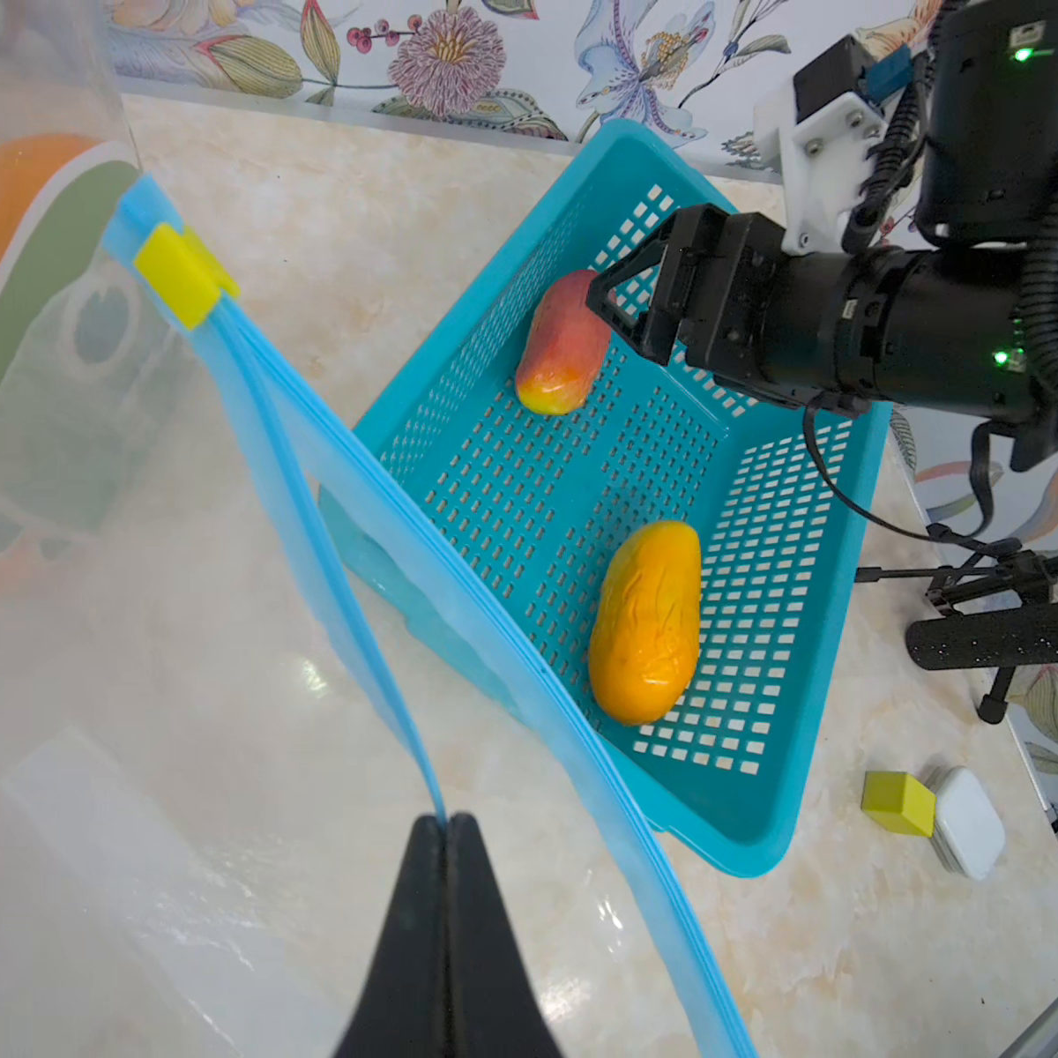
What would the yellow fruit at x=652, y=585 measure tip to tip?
approximately 11.0 cm
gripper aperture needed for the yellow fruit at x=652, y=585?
approximately 5.8 cm
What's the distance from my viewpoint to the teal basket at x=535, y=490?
approximately 39.5 cm
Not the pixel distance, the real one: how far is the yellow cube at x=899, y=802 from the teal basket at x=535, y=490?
approximately 32.8 cm
